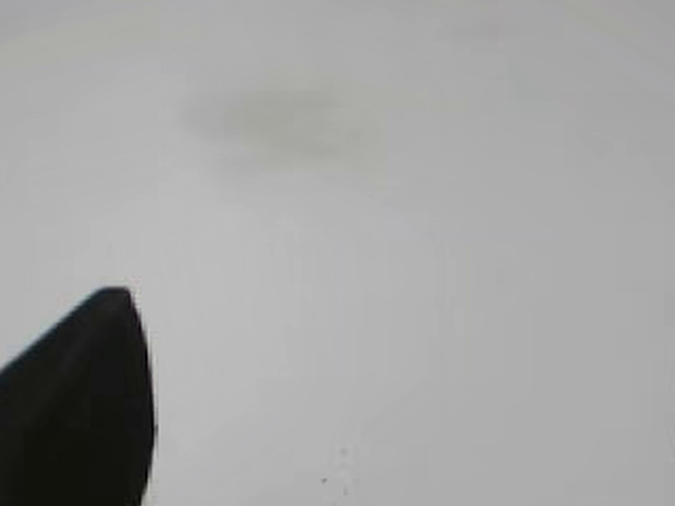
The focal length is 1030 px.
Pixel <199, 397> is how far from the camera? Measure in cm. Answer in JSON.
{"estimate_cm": 32.4}
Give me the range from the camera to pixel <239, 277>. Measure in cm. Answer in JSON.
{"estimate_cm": 33.7}
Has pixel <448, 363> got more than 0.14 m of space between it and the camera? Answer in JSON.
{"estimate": true}
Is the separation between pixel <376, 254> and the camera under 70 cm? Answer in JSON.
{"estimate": true}
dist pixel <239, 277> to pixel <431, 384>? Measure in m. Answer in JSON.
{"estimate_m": 0.070}
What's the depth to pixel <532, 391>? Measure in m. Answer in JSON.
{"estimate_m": 0.316}
